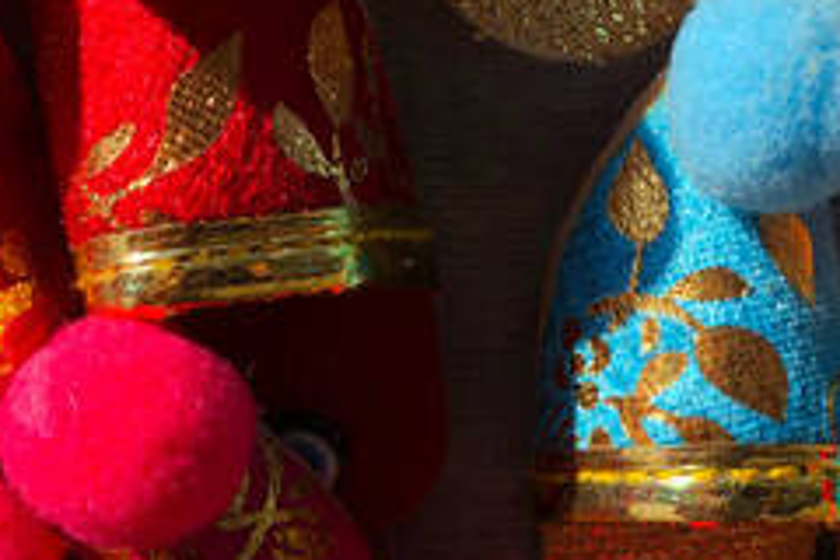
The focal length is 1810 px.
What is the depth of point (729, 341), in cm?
19.1
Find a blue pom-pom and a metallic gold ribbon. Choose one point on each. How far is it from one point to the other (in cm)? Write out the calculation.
Blue pom-pom: at (775, 92), depth ~ 17.2 cm
Metallic gold ribbon: at (257, 260), depth ~ 17.2 cm
Difference in the image plane ~ 5.2 cm
Depth difference = 17.2 - 17.2 = 0.0 cm
Distance = sqrt(difference in the image plane**2 + depth difference**2) = sqrt(5.2**2 + 0.0**2) = 5.2 cm
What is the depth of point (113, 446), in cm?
16.0
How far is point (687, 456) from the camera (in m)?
0.19
